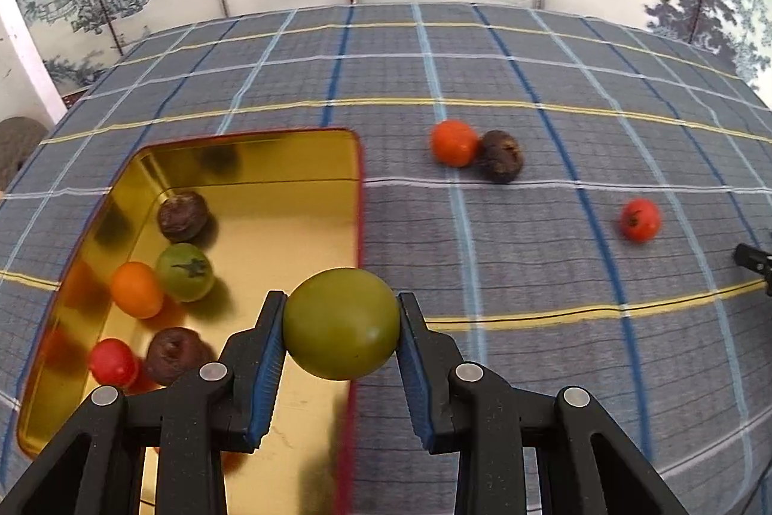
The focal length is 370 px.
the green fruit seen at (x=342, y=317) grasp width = 3.4 cm
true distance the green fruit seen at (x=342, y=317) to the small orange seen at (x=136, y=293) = 15.6 cm
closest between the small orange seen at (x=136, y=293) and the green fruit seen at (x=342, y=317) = The green fruit
